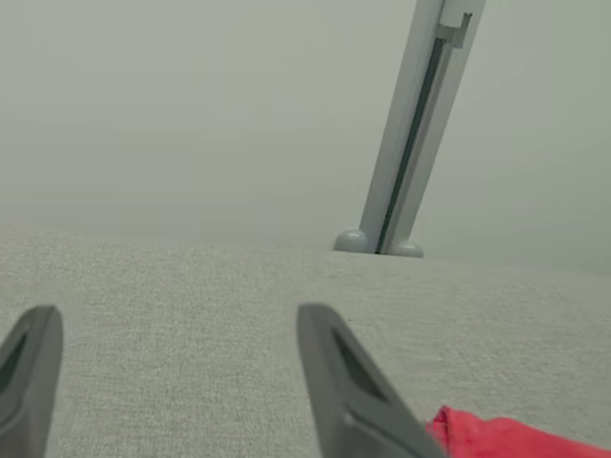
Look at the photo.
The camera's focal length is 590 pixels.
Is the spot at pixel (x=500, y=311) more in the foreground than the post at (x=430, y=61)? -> Yes.
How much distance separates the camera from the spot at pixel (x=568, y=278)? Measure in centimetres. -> Depth: 46 centimetres.
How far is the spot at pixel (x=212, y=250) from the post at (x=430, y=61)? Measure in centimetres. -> About 41 centimetres.
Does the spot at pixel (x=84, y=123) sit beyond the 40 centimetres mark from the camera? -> Yes.
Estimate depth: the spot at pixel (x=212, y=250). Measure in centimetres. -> 41 centimetres from the camera.
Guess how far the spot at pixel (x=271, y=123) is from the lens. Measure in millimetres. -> Estimated at 715 millimetres.
